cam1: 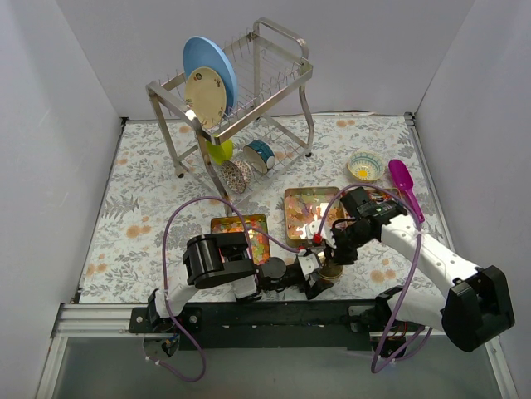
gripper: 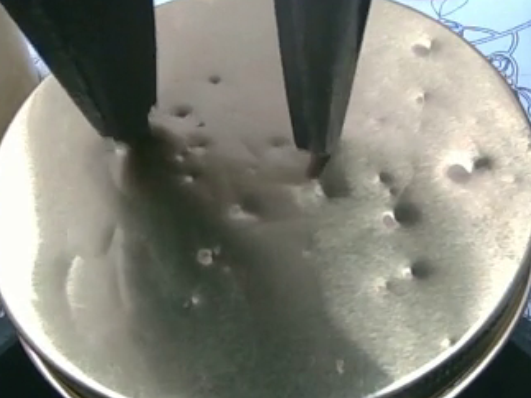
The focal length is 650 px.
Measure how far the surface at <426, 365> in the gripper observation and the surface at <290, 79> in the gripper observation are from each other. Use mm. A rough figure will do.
37
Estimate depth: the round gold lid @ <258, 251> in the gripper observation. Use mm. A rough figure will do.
84
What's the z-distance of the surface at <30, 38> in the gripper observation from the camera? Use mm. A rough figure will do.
74
